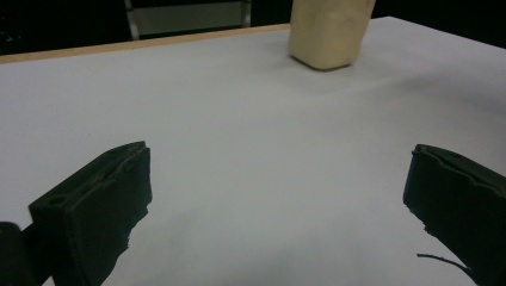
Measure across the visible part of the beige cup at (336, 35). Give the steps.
True span: about 9.5 cm
Edge pixels: (290, 35), (363, 35)
Span in the image = 363 - 290 = 73 px
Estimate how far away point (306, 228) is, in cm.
16.4
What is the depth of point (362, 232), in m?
0.16
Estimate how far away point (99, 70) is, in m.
0.32
